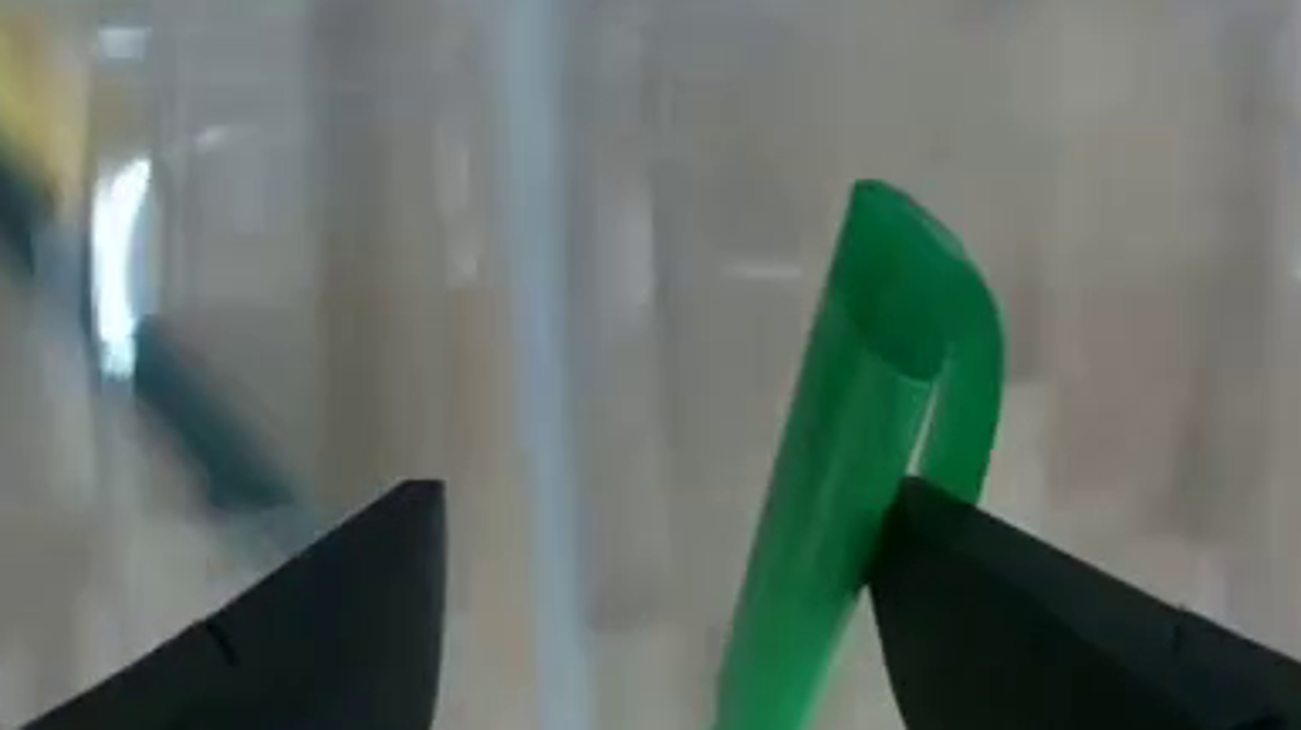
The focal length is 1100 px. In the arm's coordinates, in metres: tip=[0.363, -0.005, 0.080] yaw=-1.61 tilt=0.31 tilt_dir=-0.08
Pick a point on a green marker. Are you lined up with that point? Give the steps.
Green marker: pixel (832, 508)
Where the gripper would land: (629, 430)
Gap right in the image ~ 0.014 m
Gap up in the image ~ 0.004 m
Image right, in the arm's axes = (cos(yaw), sin(yaw)) = (cos(-1.61), sin(-1.61)) = (-0.039, -0.999)
Image up, in the arm's axes = (-sin(yaw), cos(yaw)) = (0.999, -0.039)
Move = gap right * image right + gap up * image up = 0.014 * (-0.039, -0.999) + 0.004 * (0.999, -0.039) = (0.003, -0.014) m
New position = tip + move = (0.363, -0.005) + (0.003, -0.014) = (0.366, -0.019) m
Distance to move = sqrt(0.003**2 + (-0.014)**2) = 0.014 m
Lined up (within 0.02 m)? 0.014 < 0.02, so yes
